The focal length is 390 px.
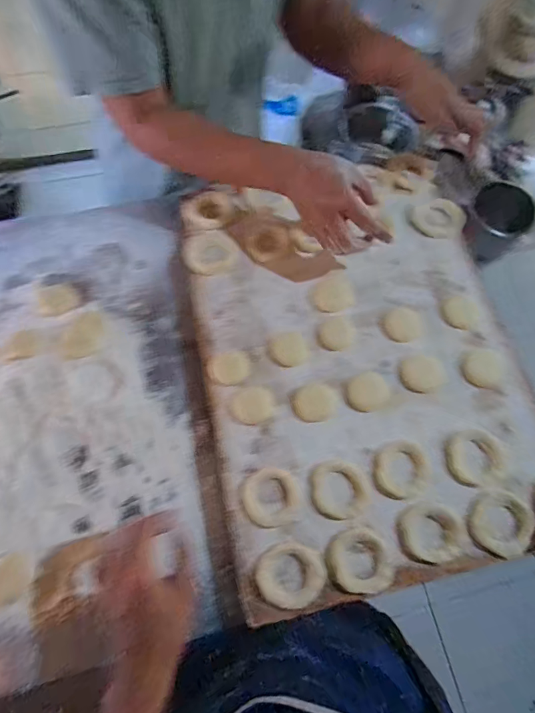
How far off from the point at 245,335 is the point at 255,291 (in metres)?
0.07

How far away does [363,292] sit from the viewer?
1.820 ft

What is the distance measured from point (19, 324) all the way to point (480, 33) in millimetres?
1971

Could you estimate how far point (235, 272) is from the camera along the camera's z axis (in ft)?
1.84

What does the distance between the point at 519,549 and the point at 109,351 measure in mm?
571

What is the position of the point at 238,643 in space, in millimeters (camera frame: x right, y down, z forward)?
(-33, 323, 444)

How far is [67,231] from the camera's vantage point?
63.0 cm

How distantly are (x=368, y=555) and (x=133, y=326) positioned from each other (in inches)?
17.01

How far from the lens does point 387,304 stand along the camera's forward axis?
21.67 inches

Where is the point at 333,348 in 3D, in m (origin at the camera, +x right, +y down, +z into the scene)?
(0.090, -0.011, 0.532)

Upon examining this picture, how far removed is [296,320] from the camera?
551 mm

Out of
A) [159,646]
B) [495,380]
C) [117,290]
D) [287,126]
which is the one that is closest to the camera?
[159,646]

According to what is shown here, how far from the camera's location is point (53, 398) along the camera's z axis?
524 millimetres

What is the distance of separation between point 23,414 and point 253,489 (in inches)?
12.49

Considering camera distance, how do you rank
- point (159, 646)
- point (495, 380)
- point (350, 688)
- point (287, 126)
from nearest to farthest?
point (159, 646) → point (350, 688) → point (495, 380) → point (287, 126)

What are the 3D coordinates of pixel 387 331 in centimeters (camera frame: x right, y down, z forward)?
(16.5, -3.4, 53.9)

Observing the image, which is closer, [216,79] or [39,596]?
[39,596]

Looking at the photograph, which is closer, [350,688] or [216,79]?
[350,688]

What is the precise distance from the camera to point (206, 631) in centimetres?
43.4

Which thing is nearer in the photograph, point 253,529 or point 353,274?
point 253,529

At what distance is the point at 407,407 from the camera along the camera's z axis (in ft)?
1.66

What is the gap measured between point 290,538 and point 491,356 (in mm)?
352

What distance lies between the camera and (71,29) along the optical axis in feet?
1.50
